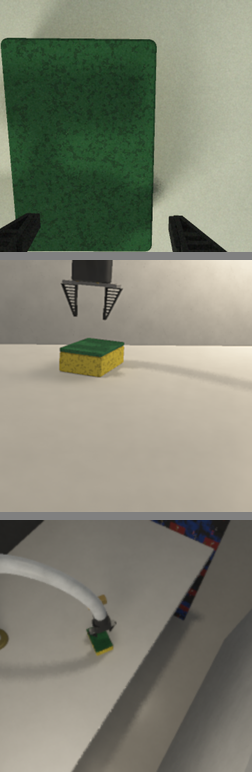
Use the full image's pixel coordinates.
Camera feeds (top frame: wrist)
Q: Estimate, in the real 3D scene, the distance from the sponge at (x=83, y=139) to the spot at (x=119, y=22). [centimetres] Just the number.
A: 7.1
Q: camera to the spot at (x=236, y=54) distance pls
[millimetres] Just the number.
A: 173
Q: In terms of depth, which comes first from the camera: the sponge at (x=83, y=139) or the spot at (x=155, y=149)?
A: sponge at (x=83, y=139)
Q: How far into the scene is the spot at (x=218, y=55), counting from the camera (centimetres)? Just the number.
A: 17.3
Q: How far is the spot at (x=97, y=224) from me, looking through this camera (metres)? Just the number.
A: 0.157
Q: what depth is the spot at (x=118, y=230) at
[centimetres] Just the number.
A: 15.7
